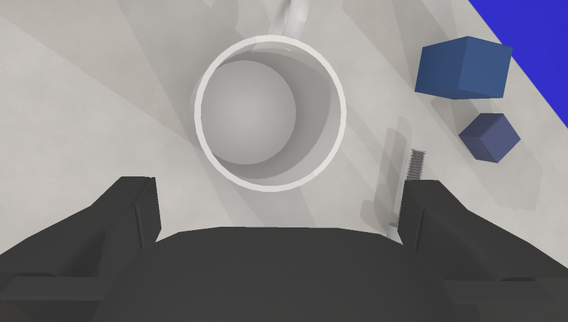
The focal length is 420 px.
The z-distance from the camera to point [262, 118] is 295 mm.
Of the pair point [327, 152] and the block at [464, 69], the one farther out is the block at [464, 69].
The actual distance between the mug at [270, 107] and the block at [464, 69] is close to 130 mm.
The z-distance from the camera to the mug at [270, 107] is 295 mm.
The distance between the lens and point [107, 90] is 272 mm.
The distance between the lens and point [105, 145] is 276 mm.
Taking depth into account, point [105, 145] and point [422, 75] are 230 mm apart.
